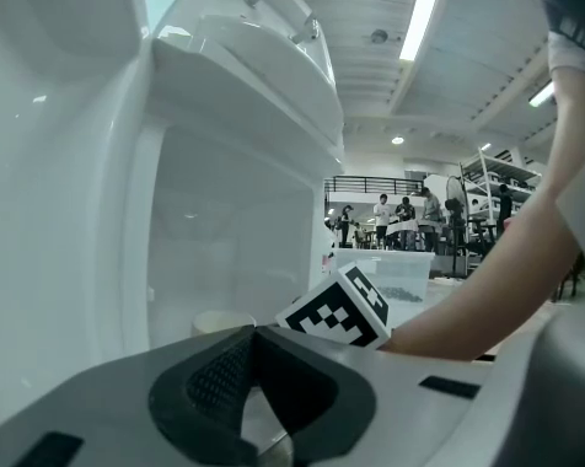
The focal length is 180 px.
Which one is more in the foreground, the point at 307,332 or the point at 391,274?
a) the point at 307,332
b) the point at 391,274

a)

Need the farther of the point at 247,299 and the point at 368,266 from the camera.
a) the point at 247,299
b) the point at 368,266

b)

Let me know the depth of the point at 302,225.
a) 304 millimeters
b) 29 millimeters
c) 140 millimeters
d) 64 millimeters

a)

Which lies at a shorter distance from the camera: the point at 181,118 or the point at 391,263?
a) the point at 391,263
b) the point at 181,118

b)

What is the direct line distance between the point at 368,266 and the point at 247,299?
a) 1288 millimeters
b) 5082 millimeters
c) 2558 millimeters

a)

